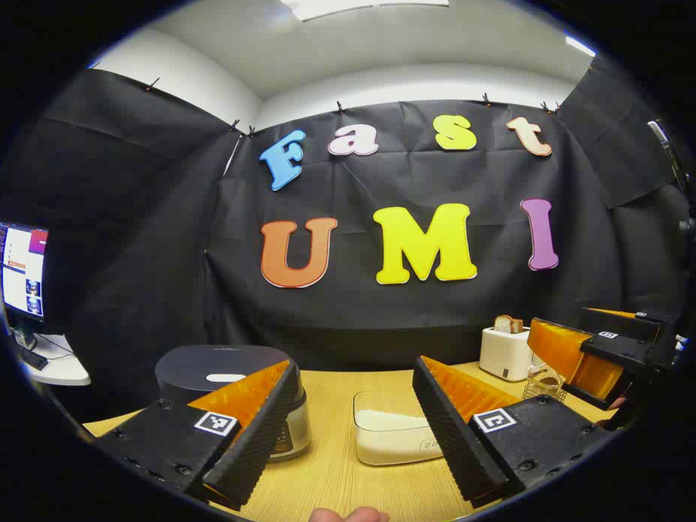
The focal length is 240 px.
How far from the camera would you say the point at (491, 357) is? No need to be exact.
21 in
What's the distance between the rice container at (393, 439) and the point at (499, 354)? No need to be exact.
17 in
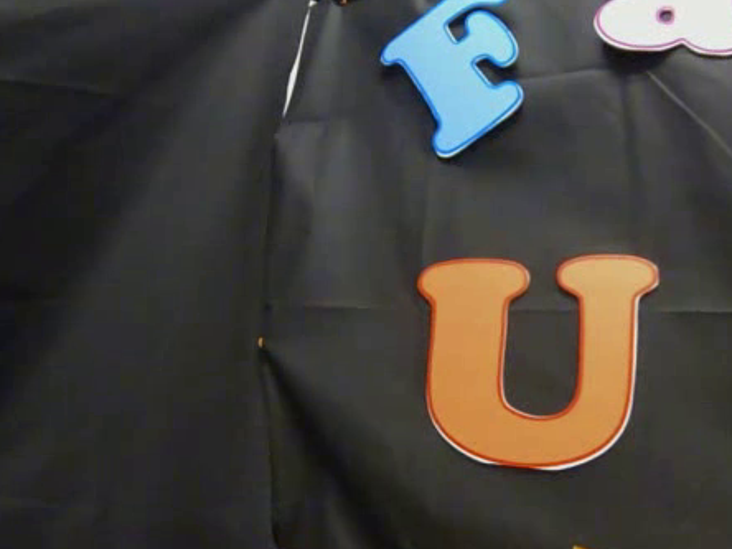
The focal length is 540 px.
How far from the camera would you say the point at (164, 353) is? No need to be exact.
30 in
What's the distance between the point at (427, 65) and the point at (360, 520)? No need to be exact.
32 in
